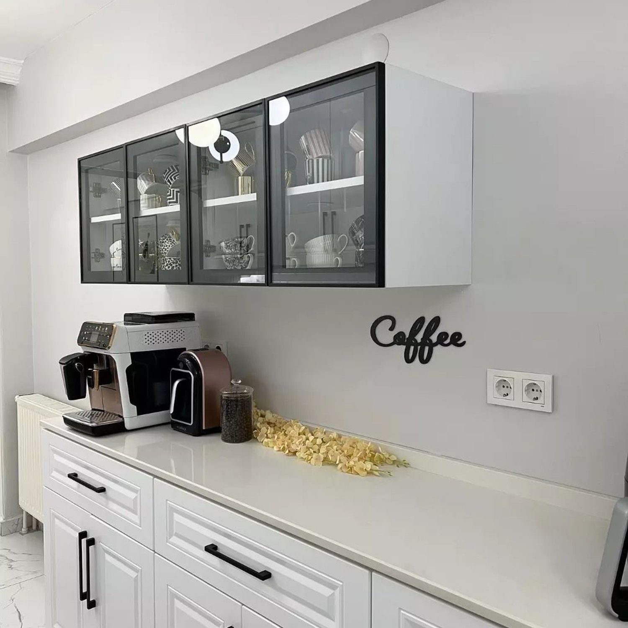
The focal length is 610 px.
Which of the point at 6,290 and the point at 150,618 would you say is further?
the point at 6,290

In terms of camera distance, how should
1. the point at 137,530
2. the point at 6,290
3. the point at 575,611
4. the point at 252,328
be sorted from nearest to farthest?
the point at 575,611
the point at 137,530
the point at 252,328
the point at 6,290

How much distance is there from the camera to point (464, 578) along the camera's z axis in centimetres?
115

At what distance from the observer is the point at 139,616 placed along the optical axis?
1944mm

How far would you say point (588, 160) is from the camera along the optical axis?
148 centimetres

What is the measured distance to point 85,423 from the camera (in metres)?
2.25

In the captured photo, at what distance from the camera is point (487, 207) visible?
167 cm

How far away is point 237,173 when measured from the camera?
6.13 feet

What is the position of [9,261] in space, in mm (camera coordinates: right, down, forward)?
(-1863, -321, 3730)

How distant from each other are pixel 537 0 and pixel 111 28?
2006mm

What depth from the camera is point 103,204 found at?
2.50 meters

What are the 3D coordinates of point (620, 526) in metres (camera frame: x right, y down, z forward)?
(0.51, 0.36, 1.02)

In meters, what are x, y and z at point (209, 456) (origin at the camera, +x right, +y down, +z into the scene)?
(-0.34, 0.46, 1.97)

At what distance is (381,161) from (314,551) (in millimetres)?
902

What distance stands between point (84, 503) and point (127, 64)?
1.86 metres

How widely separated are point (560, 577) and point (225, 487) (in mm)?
878

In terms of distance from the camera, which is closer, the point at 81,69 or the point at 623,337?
the point at 623,337

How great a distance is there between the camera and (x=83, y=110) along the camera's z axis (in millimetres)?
3012

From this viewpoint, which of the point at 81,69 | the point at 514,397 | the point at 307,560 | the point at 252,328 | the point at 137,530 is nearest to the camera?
the point at 307,560

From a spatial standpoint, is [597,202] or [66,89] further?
[66,89]

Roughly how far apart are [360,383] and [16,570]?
242 cm

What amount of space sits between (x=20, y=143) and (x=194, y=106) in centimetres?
153

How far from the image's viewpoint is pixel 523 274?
1605 mm
